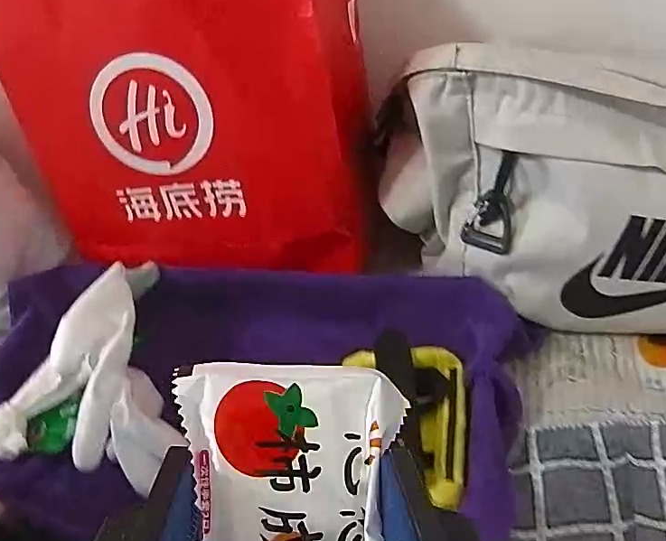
(1) Work out how far the spot at pixel x=441, y=340 is from the camera's viewpoint.
Solution: The camera is 334 millimeters from the spot at pixel x=441, y=340.
(2) Work out how far the spot at pixel x=99, y=140 is from the camera's viewpoint.
Solution: The camera is 341 millimeters from the spot at pixel x=99, y=140.
(3) Work out how far the spot at pixel x=374, y=224 is from the camera's viewpoint.
Solution: The camera is 408 millimeters from the spot at pixel x=374, y=224.
(4) Work out how far the spot at pixel x=262, y=242 is from the camera's viewpoint.
Solution: The camera is 376 millimeters from the spot at pixel x=262, y=242.
(5) Work out how far the spot at pixel x=501, y=457 is from the camera's viewpoint.
Solution: The camera is 257 millimeters from the spot at pixel x=501, y=457.
(6) Work out how far the spot at pixel x=274, y=426 is from the camera's viewpoint.
Solution: The camera is 112 millimeters from the spot at pixel x=274, y=426.
(7) What's the z-distance of the spot at pixel x=107, y=67 from the camera?
Solution: It's 305 millimeters away.
(8) Between the spot at pixel x=441, y=340 and the spot at pixel x=99, y=140, how far is it?
Solution: About 256 millimeters apart.
